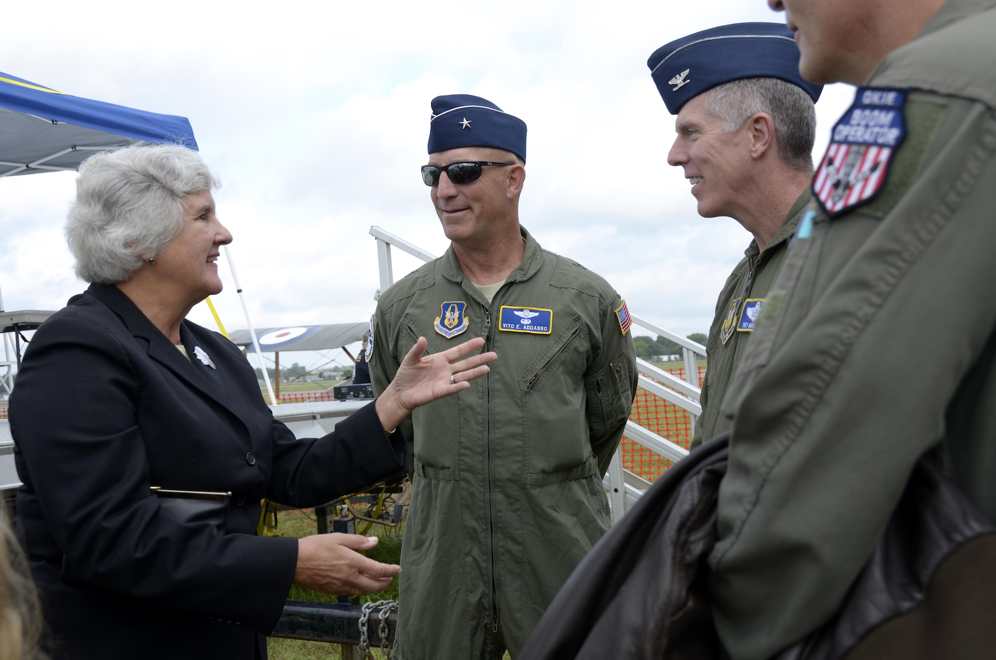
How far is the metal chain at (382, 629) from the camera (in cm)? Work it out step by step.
Edges: (378, 600), (371, 658)
Real size ≈ 21.8 cm
Apparent size = √((378 − 371)² + (658 − 600)²) = 58 px
Focal length ≈ 730 px
Distance = focal length × real size / apparent size = 730 × 21.8 / 58 = 274.4 cm
